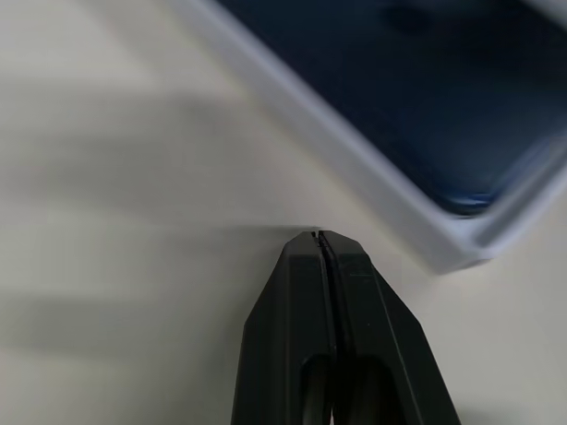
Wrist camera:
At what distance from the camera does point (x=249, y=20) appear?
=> From where the picture was taken, point (x=249, y=20) is about 118 mm away.
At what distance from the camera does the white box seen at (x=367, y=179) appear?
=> From where the picture was taken, the white box seen at (x=367, y=179) is about 107 mm away.
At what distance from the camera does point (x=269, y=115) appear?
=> From where the picture was taken, point (x=269, y=115) is about 117 mm away.
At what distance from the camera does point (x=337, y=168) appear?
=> From where the picture was taken, point (x=337, y=168) is about 112 mm away.
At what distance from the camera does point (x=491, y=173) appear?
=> From where the picture was taken, point (x=491, y=173) is about 99 mm away.
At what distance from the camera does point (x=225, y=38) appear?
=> From where the picture was taken, point (x=225, y=38) is about 119 mm away.
